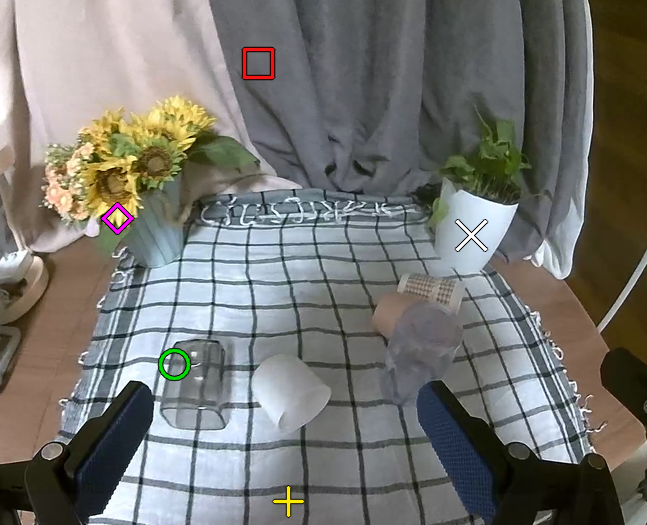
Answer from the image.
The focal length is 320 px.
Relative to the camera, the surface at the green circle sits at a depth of 0.354m.
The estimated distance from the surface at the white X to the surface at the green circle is 0.492m.
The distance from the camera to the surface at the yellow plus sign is 0.254m.
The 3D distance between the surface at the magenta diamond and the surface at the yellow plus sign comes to 0.392m.
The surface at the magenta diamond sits 0.352m from the camera.
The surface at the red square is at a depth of 0.456m.
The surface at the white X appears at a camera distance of 0.503m.
